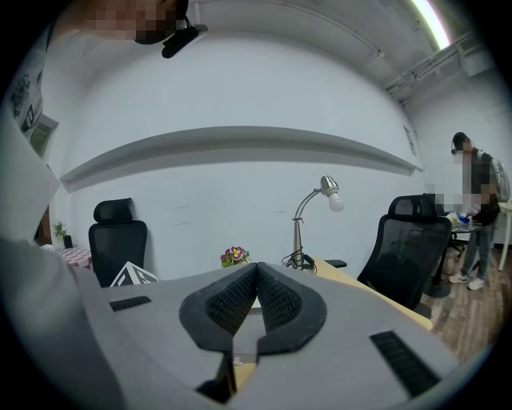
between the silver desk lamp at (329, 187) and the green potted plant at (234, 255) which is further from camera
green potted plant

